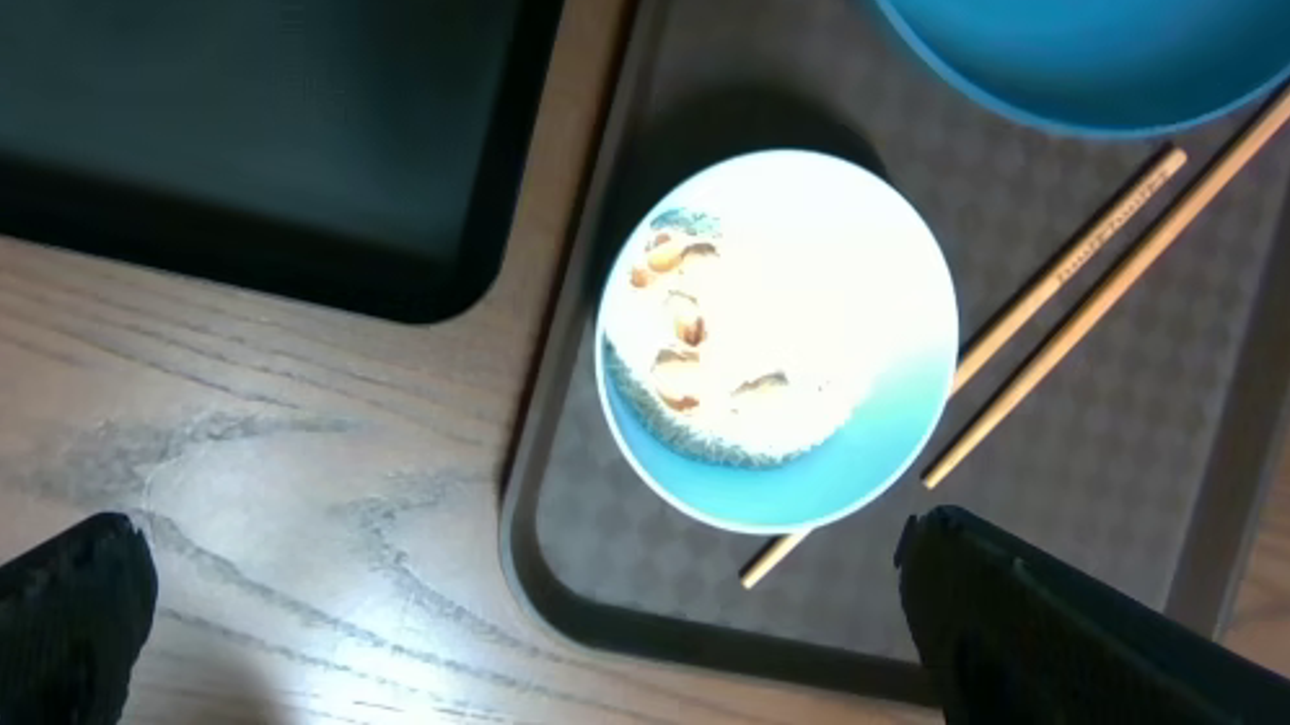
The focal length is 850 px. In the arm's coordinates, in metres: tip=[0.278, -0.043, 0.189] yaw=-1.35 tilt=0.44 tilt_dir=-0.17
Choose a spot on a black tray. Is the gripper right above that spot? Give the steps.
Black tray: pixel (135, 27)
Going straight down, the gripper lands at: (414, 331)
Error right in the image ≈ -0.089 m
Error up in the image ≈ 0.100 m
Image right, in the arm's axes = (cos(yaw), sin(yaw)) = (cos(-1.35), sin(-1.35)) = (0.219, -0.976)
Image up, in the arm's axes = (-sin(yaw), cos(yaw)) = (0.976, 0.219)
Move = error right × image right + error up × image up = -0.089 × (0.219, -0.976) + 0.100 × (0.976, 0.219) = (0.078, 0.109) m
Target = tip + move = (0.278, -0.043) + (0.078, 0.109) = (0.356, 0.066) m
Distance to move = √(0.078² + 0.109²) = 0.134 m
Lined up (within 0.02 m)? 0.134 ≥ 0.02, so no
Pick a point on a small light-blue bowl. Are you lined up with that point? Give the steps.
Small light-blue bowl: pixel (861, 236)
Going straight down, the gripper lands at: (414, 331)
Error right in the image ≈ 0.145 m
Error up in the image ≈ 0.035 m
Image right, in the arm's axes = (cos(yaw), sin(yaw)) = (cos(-1.35), sin(-1.35)) = (0.219, -0.976)
Image up, in the arm's axes = (-sin(yaw), cos(yaw)) = (0.976, 0.219)
Move = error right × image right + error up × image up = 0.145 × (0.219, -0.976) + 0.035 × (0.976, 0.219) = (0.066, -0.134) m
Target = tip + move = (0.278, -0.043) + (0.066, -0.134) = (0.344, -0.177) m
Distance to move = √(0.066² + (-0.134)²) = 0.149 m
Lined up (within 0.02 m)? 0.149 ≥ 0.02, so no
